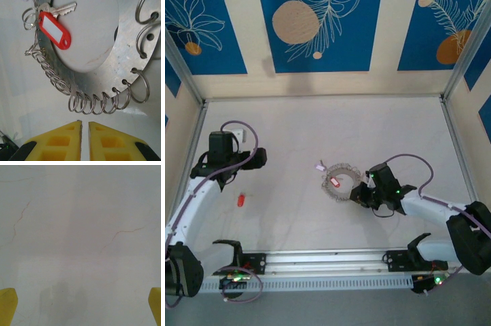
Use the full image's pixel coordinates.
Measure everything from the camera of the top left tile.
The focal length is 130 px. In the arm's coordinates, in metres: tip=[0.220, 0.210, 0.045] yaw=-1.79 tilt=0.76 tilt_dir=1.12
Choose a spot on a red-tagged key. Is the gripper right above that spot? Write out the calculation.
Red-tagged key: at (54, 30)
Where the gripper would land: (108, 111)
Offset right in the picture ≈ -0.065 m
Offset up in the picture ≈ 0.067 m
Picture right, in the arm's axes = (cos(yaw), sin(yaw)) = (cos(-1.79), sin(-1.79)) = (-0.217, -0.976)
Picture up, in the arm's axes = (-sin(yaw), cos(yaw)) = (0.976, -0.217)
Move = offset right × picture right + offset up × picture up = -0.065 × (-0.217, -0.976) + 0.067 × (0.976, -0.217) = (0.079, 0.049) m
New position = tip + move = (0.220, 0.210) + (0.079, 0.049) = (0.299, 0.259) m
Distance to move = √(0.079² + 0.049²) = 0.093 m
Lined up (within 0.02 m)? 0.093 ≥ 0.02, so no
